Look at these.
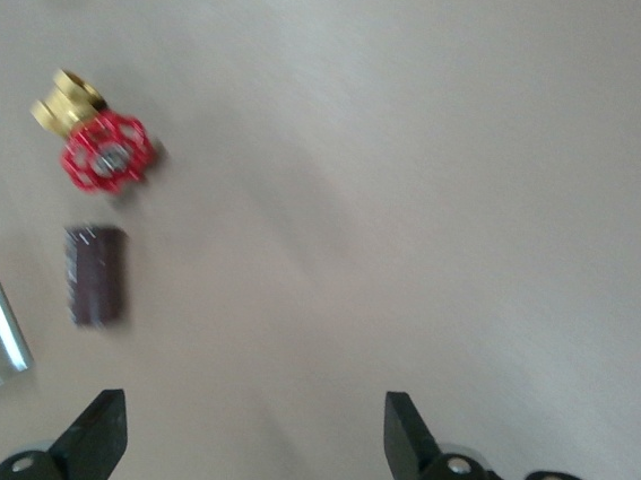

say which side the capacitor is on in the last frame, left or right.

Left

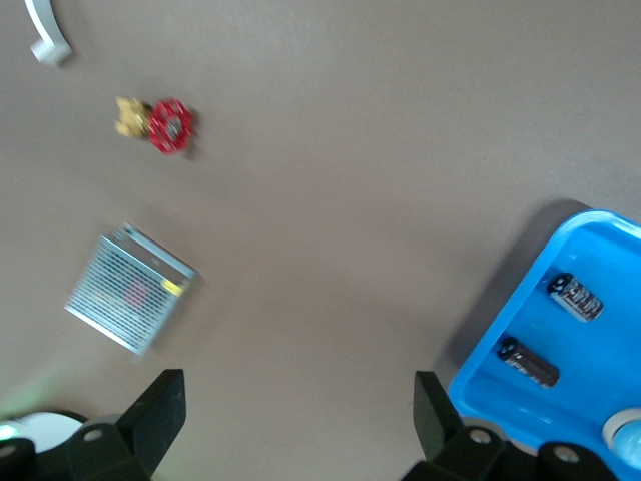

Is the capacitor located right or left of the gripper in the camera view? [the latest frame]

Right

